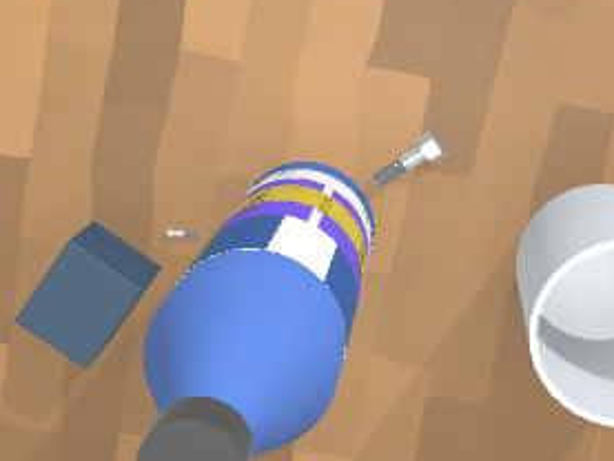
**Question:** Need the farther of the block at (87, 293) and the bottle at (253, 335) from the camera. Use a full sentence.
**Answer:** Comparing the bottle at (253, 335) and the block at (87, 293), the more distant object is the block.

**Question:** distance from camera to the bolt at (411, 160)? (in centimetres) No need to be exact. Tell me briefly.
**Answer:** The camera is separated from the bolt at (411, 160) by 45cm.

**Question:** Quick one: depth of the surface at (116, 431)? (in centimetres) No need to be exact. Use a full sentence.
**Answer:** The range from the camera to the surface at (116, 431) is 53cm.

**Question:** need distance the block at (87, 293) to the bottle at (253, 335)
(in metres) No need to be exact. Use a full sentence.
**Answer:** In the real scene, the block at (87, 293) and the bottle at (253, 335) are separated by 0.18m, point to point.

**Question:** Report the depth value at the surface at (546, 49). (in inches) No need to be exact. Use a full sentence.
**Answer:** The z-distance from the camera to the surface at (546, 49) is 17in.

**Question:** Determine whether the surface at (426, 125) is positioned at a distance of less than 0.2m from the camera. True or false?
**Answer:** False.

